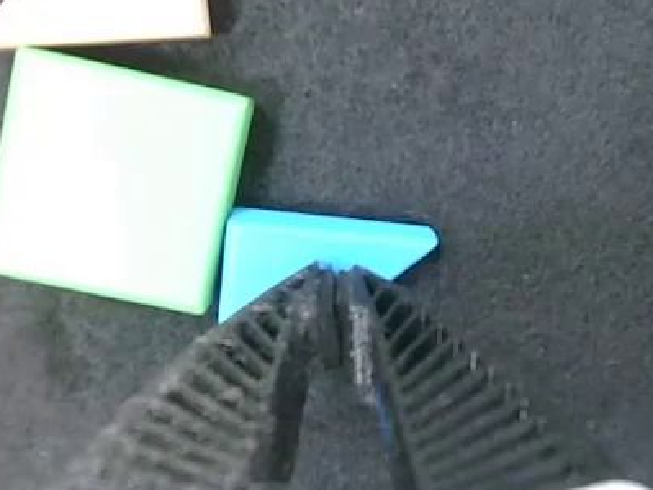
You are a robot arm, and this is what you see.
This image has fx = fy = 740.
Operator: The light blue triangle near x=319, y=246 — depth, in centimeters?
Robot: It's roughly 11.9 centimeters from the lens.
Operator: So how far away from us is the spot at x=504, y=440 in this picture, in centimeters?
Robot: Estimated at 8.5 centimeters.
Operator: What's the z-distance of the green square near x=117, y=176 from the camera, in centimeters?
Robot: The green square near x=117, y=176 sits about 11.9 centimeters away.
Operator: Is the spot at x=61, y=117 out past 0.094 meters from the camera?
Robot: yep
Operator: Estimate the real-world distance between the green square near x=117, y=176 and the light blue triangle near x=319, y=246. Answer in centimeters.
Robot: Approximately 3.3 centimeters.
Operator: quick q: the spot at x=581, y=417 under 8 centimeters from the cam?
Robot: nope
